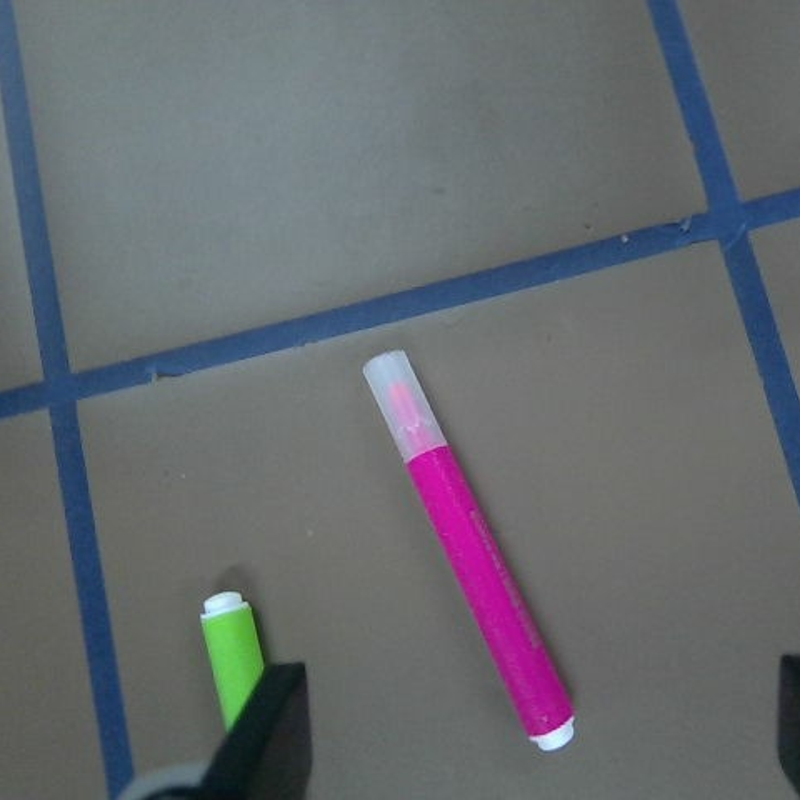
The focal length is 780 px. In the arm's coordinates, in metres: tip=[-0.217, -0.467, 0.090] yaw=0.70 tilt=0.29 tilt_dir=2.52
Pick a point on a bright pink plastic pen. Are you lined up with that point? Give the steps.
Bright pink plastic pen: at (514, 640)
Spot straight below the gripper: (542, 629)
Gap right in the picture ≈ -0.009 m
Gap up in the picture ≈ -0.001 m
Picture right, in the arm's axes = (cos(yaw), sin(yaw)) = (cos(0.70), sin(0.70)) = (0.765, 0.644)
Picture up, in the arm's axes = (-sin(yaw), cos(yaw)) = (-0.644, 0.765)
Move = gap right * picture right + gap up * picture up = -0.009 * (0.765, 0.644) + (-0.001) * (-0.644, 0.765) = (-0.006, -0.007) m
Goal = tip + move = (-0.217, -0.467) + (-0.006, -0.007) = (-0.223, -0.474) m
Length of the move = sqrt((-0.006)^2 + (-0.007)^2) = 0.009 m
Lined up (within 0.02 m)? 0.009 < 0.02, so yes
